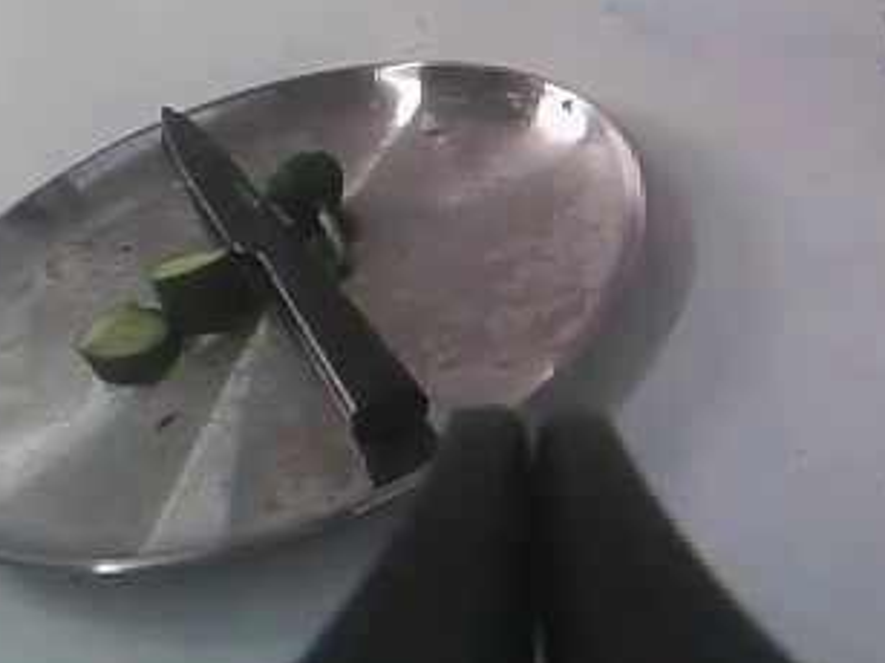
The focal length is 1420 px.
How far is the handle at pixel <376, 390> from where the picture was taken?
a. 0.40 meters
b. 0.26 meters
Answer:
a
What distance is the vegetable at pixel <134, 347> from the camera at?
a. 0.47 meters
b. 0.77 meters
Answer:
a
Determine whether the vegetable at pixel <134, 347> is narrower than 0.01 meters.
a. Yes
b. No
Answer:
b
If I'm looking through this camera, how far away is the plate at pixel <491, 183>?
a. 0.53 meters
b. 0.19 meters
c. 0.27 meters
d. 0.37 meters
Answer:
a
